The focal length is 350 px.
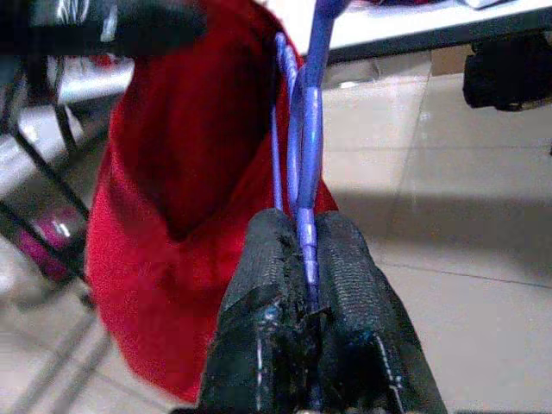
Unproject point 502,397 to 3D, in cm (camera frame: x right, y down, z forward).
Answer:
(47.5, 39.9, 70.4)

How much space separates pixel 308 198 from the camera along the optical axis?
0.088 metres

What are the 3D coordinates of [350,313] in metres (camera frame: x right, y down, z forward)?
(0.014, 0.019, 0.060)

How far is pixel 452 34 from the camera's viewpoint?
0.312 metres

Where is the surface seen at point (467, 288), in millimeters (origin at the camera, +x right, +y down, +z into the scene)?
(500, 220, 869)

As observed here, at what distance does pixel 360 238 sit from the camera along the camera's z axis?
0.081 m

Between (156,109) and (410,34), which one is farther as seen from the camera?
(410,34)

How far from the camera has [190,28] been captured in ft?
0.490

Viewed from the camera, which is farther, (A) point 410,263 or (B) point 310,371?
(A) point 410,263

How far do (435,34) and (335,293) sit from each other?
33.3 centimetres

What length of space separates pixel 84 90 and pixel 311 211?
617 mm

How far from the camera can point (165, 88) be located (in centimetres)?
17.1

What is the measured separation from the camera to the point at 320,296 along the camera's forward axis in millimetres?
68

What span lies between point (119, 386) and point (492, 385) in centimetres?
95.7

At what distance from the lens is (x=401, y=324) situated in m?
0.061

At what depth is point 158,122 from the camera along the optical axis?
0.590 ft

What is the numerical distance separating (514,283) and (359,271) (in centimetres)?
98.9

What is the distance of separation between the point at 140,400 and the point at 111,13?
41.97 inches

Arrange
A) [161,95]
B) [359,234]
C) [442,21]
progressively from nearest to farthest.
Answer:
[359,234] < [161,95] < [442,21]

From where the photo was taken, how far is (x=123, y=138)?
0.172m

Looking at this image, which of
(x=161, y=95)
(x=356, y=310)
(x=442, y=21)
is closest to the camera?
(x=356, y=310)

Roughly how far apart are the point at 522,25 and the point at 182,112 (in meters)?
0.296

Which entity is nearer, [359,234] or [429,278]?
[359,234]
